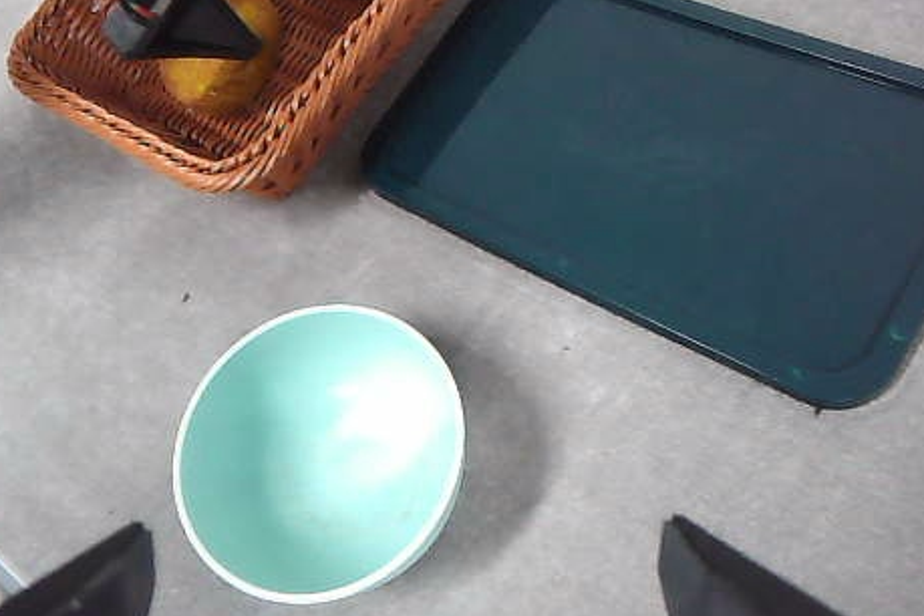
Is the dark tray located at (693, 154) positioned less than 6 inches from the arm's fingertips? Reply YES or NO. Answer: NO
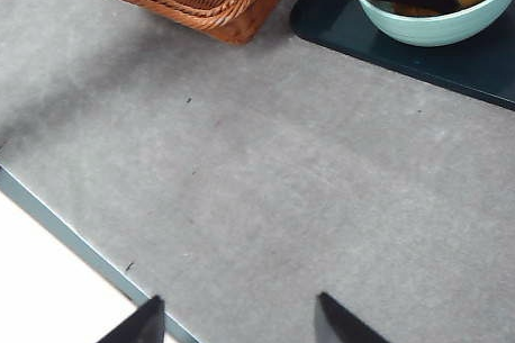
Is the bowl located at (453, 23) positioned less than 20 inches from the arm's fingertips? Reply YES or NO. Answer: YES
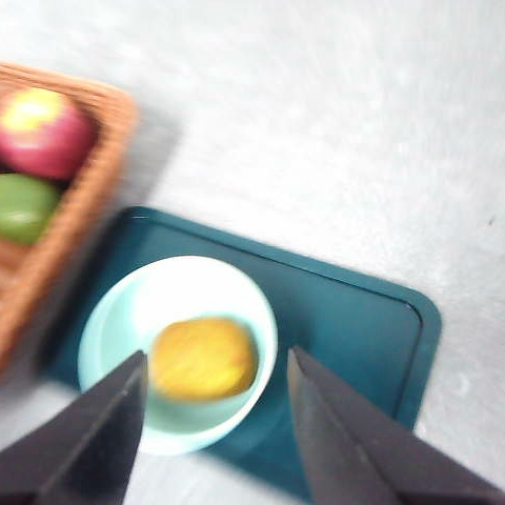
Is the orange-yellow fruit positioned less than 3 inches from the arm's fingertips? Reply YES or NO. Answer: NO
